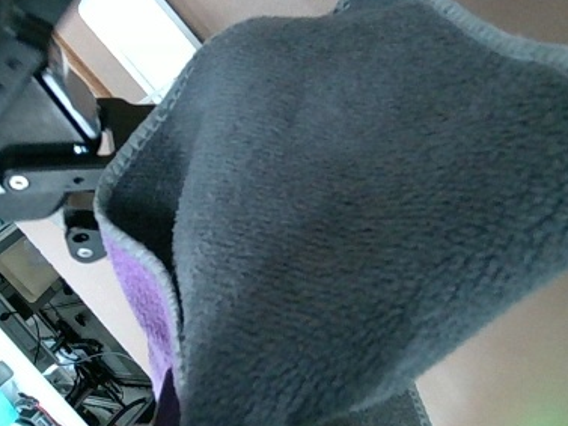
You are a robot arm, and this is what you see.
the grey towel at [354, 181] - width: 12.4 cm
